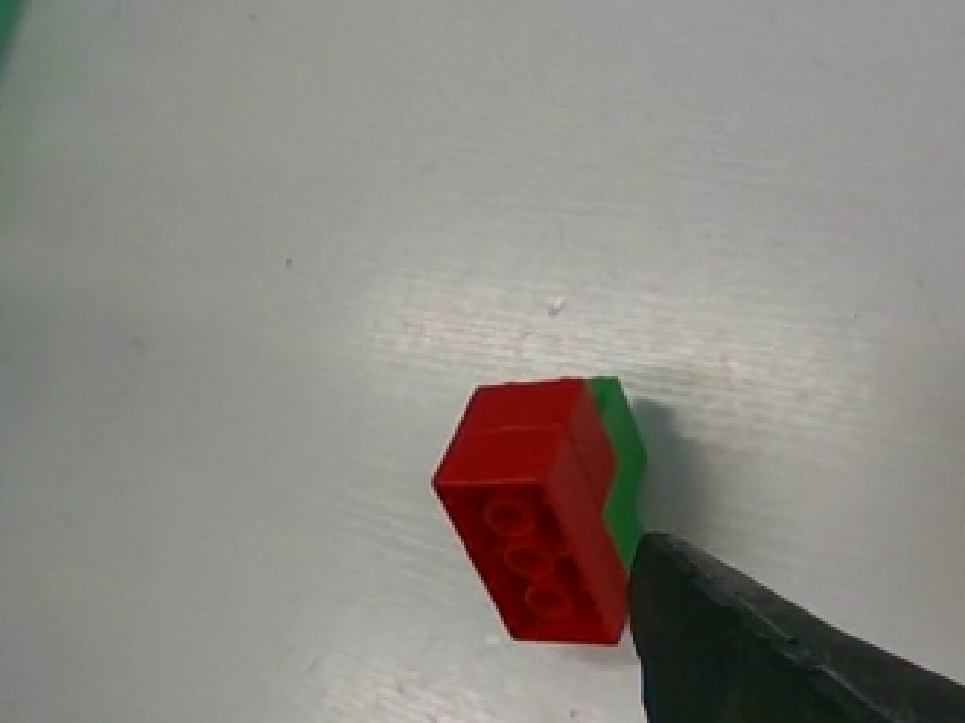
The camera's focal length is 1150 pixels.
Along the approach axis only, how far from the fingertips to the red brick at (534, 502) in inches? Format: JSON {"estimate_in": 3.4}
Is the gripper currently to the right of the red brick at (534, 502), so that it must move left? Format: JSON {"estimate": false}
